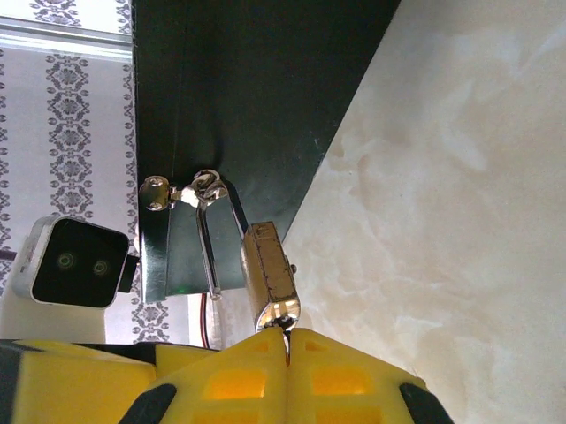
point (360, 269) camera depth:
5.8 inches
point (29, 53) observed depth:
25.3 inches
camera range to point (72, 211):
26.2 inches
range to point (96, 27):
25.5 inches
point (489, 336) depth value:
3.7 inches
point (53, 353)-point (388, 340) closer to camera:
point (53, 353)
